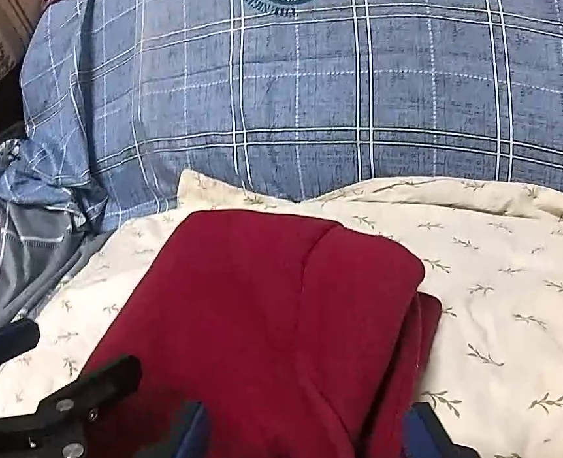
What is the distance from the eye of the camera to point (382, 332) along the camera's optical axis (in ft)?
0.577

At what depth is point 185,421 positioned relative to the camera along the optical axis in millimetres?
96

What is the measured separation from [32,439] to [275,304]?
0.453 feet

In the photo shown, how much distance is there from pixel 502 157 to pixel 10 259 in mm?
610

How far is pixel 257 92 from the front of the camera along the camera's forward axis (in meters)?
0.464

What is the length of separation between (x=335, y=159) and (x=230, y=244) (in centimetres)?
23.1

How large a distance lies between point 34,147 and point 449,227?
0.618m

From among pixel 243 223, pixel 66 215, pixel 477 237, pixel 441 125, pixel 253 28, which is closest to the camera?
pixel 243 223

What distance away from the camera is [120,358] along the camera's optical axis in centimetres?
15.3

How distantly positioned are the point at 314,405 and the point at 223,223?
0.159 m

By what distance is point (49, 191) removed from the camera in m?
0.540

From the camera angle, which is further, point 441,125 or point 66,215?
point 66,215

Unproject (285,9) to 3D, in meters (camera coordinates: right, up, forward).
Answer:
(0.002, 0.273, 0.443)

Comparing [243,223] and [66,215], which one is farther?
[66,215]

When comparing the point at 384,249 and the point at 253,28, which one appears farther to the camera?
the point at 253,28

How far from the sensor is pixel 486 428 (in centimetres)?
17.1

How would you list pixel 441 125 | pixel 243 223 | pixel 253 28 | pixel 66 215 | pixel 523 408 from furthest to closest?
pixel 66 215, pixel 253 28, pixel 441 125, pixel 243 223, pixel 523 408

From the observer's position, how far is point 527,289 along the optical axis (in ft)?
0.864

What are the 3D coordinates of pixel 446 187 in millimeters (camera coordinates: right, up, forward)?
(176, 50, 408)

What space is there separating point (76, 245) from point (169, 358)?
1.380 ft

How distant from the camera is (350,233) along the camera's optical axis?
9.84 inches

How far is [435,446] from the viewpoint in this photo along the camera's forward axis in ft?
0.266

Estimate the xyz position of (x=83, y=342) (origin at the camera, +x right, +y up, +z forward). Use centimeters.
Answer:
(-17.2, -9.0, 30.5)
